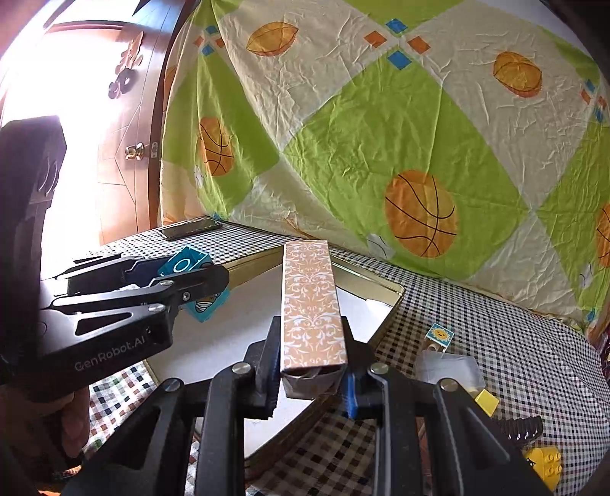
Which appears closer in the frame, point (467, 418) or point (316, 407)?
point (467, 418)

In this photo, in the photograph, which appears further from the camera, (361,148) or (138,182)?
(138,182)

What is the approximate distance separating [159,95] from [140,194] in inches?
14.10

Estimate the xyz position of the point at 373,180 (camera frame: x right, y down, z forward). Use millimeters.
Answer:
(125, -155, 413)

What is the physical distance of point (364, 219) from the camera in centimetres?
45.4

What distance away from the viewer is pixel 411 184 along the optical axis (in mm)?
387

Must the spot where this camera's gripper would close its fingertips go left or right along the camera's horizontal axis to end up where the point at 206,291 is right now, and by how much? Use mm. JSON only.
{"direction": "left", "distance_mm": 61}

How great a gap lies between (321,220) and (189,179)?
1.423 feet

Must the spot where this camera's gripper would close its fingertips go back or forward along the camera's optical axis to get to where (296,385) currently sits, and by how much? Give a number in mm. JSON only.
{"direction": "back", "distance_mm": 46}

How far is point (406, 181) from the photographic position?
38.8 cm

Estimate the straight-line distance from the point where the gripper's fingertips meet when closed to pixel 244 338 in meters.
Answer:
0.132

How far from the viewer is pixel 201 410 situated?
0.063m

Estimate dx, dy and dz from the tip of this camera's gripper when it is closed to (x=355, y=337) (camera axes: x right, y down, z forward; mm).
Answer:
(55, 52, 133)

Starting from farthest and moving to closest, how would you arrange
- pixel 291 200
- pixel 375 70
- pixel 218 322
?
1. pixel 291 200
2. pixel 375 70
3. pixel 218 322

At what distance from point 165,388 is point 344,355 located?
66 mm

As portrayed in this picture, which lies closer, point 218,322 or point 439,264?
point 218,322

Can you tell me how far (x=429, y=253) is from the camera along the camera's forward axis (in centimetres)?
41.4

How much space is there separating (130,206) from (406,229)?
953 mm

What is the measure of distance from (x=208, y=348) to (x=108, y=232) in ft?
3.757

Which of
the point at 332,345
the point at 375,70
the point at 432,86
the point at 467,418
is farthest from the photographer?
the point at 375,70

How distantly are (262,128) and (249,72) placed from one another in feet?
0.532

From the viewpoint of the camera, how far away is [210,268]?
0.136 m

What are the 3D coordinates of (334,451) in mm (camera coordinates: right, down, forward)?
(20, 144, 135)

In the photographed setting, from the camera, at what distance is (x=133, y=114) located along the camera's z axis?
1.832 feet

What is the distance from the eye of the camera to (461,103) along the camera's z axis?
11.37 inches

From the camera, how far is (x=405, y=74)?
0.308m

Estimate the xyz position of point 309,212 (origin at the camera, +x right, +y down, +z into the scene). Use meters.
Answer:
(0.003, -0.112, 0.515)
